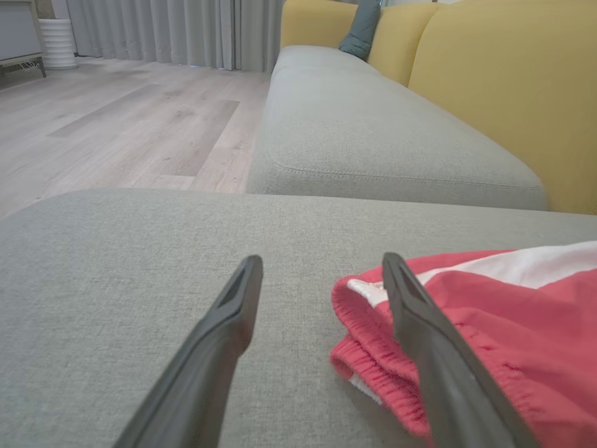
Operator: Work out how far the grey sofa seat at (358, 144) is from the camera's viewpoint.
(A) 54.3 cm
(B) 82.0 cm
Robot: (A)
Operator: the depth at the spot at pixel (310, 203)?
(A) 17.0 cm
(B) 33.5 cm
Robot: (B)
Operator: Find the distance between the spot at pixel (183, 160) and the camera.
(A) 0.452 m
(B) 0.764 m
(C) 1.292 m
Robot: (C)
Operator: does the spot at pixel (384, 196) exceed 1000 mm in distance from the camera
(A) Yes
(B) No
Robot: (B)
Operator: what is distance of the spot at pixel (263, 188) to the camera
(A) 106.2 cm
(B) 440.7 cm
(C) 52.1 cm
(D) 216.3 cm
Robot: (C)
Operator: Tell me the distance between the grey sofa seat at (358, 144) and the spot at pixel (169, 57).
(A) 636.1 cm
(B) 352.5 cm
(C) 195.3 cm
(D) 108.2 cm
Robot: (B)
